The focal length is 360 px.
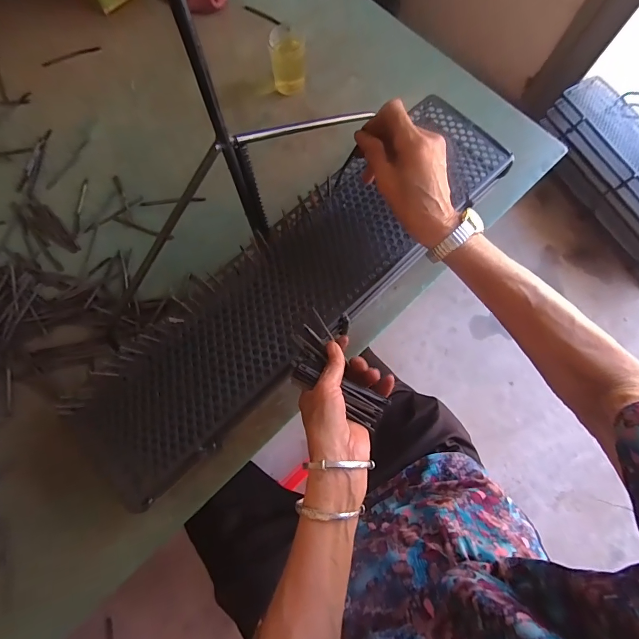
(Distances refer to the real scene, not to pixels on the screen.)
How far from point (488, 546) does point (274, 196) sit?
0.514m

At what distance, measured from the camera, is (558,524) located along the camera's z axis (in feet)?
3.329

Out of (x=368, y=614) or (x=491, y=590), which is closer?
(x=491, y=590)

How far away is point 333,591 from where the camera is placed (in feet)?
0.983

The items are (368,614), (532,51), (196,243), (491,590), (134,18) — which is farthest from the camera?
(532,51)

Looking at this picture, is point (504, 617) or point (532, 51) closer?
point (504, 617)

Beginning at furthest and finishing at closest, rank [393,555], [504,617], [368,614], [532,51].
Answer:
[532,51] → [393,555] → [368,614] → [504,617]

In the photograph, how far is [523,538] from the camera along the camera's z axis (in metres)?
0.402

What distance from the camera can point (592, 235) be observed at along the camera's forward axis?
1.219 meters

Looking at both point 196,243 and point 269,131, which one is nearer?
point 269,131

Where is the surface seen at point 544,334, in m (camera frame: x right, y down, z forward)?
(0.216, 0.014, 0.350)

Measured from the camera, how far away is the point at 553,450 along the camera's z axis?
1.045 m

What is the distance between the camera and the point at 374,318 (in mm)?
514

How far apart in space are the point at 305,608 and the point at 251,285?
12.38 inches

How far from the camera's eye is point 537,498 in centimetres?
104.5

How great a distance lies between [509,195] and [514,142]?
9.0 centimetres

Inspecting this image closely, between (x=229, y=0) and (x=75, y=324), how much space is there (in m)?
0.625

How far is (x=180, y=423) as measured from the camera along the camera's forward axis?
1.291 feet

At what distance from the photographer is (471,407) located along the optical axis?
1137 millimetres

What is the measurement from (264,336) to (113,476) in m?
0.220

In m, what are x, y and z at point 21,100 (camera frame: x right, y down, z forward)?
(-0.484, -0.355, 0.592)

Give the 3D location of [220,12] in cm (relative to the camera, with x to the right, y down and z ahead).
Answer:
(-17.8, -55.4, 65.8)

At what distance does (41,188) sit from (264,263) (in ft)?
1.336
